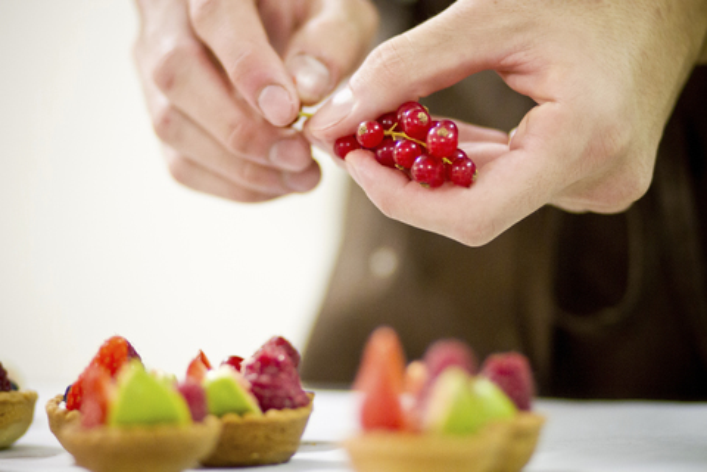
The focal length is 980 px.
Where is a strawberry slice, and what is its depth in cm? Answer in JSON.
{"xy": [382, 381], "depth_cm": 27.7}
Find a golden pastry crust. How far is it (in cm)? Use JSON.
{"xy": [259, 437], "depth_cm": 32.1}
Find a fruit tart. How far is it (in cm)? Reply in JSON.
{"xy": [255, 404], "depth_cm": 32.4}
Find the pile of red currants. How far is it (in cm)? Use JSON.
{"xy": [414, 146], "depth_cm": 34.7}
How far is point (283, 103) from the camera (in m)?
0.400
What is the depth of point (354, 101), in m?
0.359
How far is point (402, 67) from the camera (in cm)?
34.6
